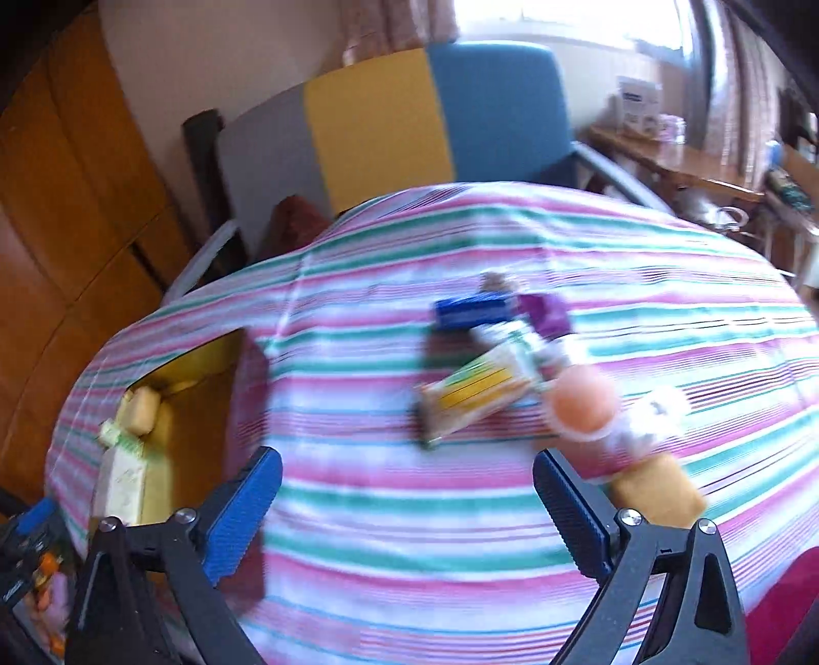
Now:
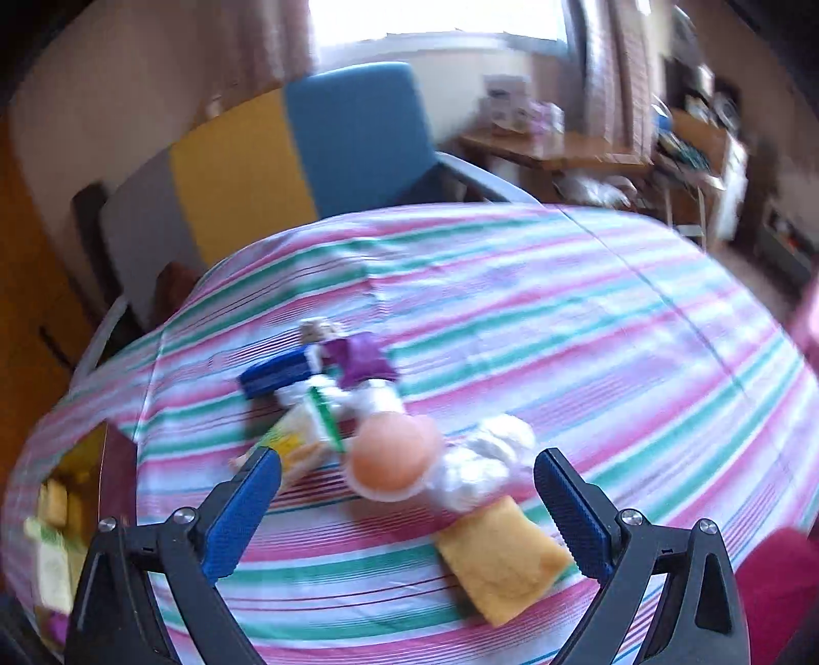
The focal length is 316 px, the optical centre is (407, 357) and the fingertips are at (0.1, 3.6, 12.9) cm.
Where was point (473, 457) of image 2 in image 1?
[654, 414]
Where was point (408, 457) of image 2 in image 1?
[602, 405]
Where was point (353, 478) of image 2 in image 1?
[554, 417]
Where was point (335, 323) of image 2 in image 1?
[520, 279]
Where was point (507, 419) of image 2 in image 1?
[672, 391]
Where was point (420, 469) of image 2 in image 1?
[609, 417]
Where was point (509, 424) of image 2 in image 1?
[673, 393]
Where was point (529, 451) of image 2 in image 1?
[683, 418]
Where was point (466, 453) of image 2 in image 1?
[645, 411]
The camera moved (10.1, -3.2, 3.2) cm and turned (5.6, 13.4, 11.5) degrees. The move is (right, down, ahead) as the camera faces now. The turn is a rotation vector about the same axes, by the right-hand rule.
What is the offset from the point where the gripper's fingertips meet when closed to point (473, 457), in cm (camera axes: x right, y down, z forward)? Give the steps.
In image 1: (654, 414)
Lens distortion: too large to triangulate
Depth by eye ≈ 18.0 cm
Right of the camera ≈ 4.0 cm
Down from the camera ≈ 6.0 cm
Offset = (right, down, depth) - fingertips = (4.0, 6.0, 18.0) - (0.1, 3.6, 12.9) = (3.9, 2.4, 5.1) cm
Would the fingertips close on that exact spot? no
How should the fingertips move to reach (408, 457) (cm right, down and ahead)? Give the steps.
In image 1: (602, 405)
Lens distortion: too large to triangulate
Depth by eye ≈ 19.6 cm
Right of the camera ≈ 0.1 cm
Down from the camera ≈ 6.4 cm
Offset = (right, down, depth) - fingertips = (0.1, 6.4, 19.6) - (0.1, 3.6, 12.9) = (0.0, 2.8, 6.7) cm
Would the fingertips close on that exact spot? no
